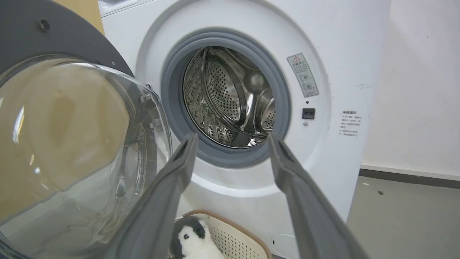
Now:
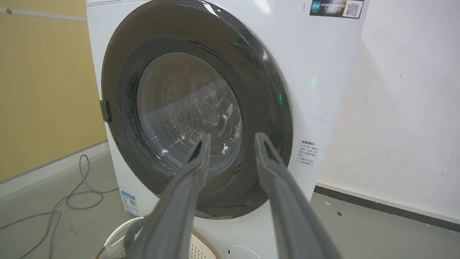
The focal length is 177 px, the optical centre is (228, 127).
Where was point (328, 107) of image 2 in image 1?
[368, 69]
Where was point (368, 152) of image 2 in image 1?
[404, 123]
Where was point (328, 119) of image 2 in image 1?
[370, 83]
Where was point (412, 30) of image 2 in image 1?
out of view
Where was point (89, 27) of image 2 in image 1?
[107, 38]
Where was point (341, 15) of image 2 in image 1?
out of view
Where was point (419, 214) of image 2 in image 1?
out of view
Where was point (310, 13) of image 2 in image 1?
out of view
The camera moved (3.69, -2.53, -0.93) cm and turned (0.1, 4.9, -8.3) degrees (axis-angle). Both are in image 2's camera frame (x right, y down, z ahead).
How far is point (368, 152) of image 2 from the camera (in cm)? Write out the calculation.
In image 1: (404, 123)
Lens distortion: too large to triangulate
Depth by eye ≈ 77.1 cm
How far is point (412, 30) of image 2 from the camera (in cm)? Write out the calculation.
In image 1: out of view, so can't triangulate
Depth by eye ≈ 57.5 cm
